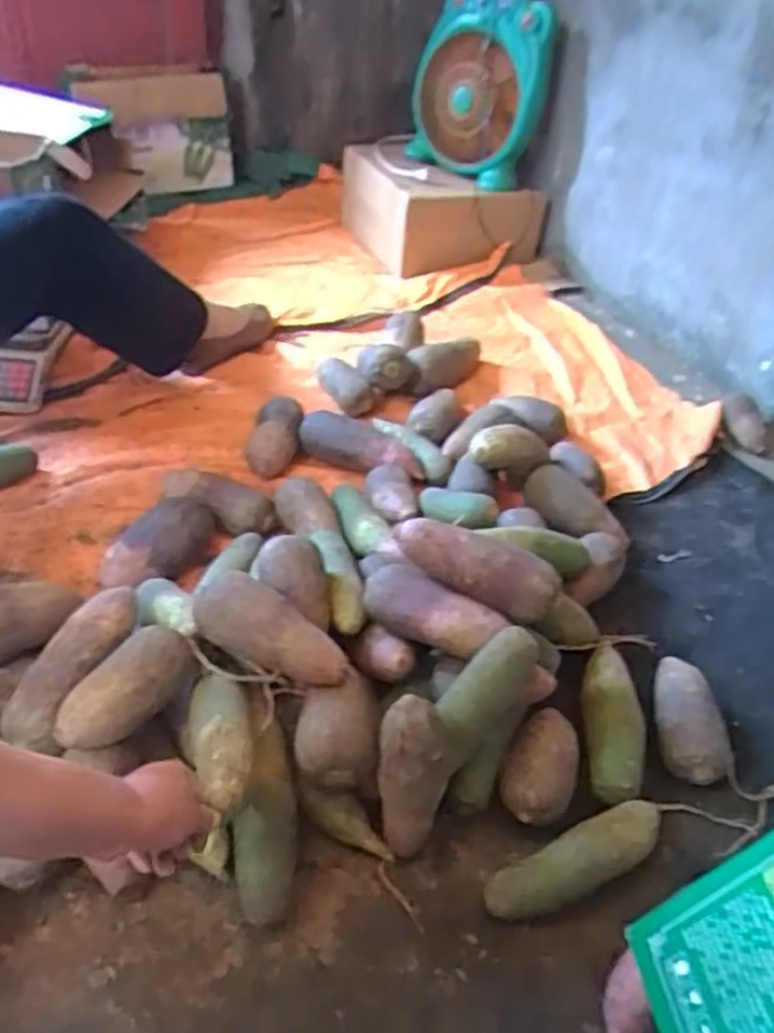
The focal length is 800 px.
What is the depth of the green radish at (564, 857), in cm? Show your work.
Opposite edges: (487, 912), (660, 814)
Actual size ≈ 19.0 cm
Size in pixels = √((660 − 487)² + (912 − 814)²) = 199 px
Depth = focal length × actual size / size in pixels = 800 × 19.0 / 199 = 76.4 cm
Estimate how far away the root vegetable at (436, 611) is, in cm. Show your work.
Opposite edges: (366, 580), (485, 644)
Actual size ≈ 14.2 cm
Size in pixels = √((485 − 366)² + (644 − 580)²) = 135 px
Depth = focal length × actual size / size in pixels = 800 × 14.2 / 135 = 84.1 cm
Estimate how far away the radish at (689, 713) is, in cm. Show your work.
Opposite edges: (677, 657), (703, 786)
Actual size ≈ 14.7 cm
Size in pixels = √((703 − 677)² + (786 − 657)²) = 132 px
Depth = focal length × actual size / size in pixels = 800 × 14.7 / 132 = 89.1 cm
